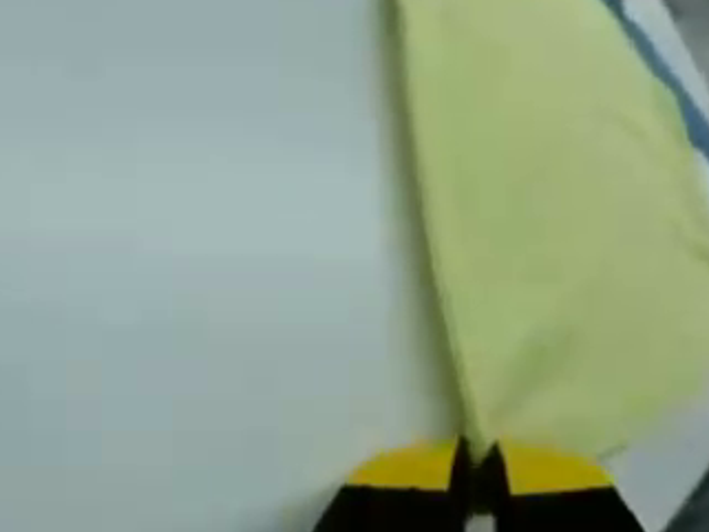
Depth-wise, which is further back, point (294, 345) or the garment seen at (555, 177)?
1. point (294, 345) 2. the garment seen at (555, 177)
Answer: 2.
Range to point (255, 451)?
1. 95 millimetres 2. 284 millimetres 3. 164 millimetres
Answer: 1.
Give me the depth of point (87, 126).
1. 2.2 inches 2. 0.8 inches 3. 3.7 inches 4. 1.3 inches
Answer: 3.
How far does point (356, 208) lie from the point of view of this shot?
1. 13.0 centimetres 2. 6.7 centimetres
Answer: 1.
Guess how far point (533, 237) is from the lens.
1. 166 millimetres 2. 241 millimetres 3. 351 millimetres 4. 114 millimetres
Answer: 1.
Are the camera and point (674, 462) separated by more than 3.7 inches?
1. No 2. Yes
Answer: 2.
